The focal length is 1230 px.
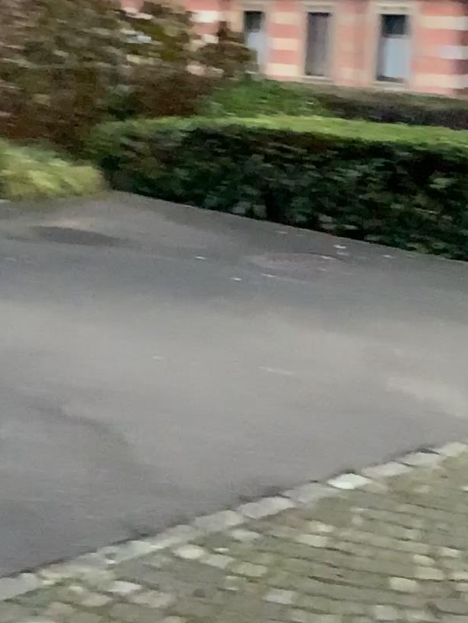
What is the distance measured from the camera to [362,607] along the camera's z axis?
11.0 feet

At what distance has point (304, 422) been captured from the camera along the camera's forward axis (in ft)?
16.2

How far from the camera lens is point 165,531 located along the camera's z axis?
12.4 ft

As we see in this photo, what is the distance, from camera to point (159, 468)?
170 inches
